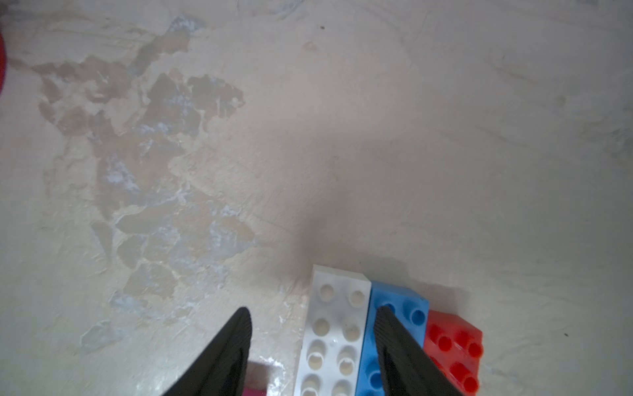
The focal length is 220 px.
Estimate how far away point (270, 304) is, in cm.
13.8
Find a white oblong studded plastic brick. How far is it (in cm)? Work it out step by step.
Pixel: (341, 289)
Opposite edges: (304, 330), (362, 339)
Size in the image = sqrt((362 - 304)^2 + (339 - 330)^2) = 59 px
True size ≈ 3.2 cm
Depth = focal length * true size / size in the image = 220 * 3.2 / 59 = 11.9 cm
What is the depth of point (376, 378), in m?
0.12
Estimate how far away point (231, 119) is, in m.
0.15
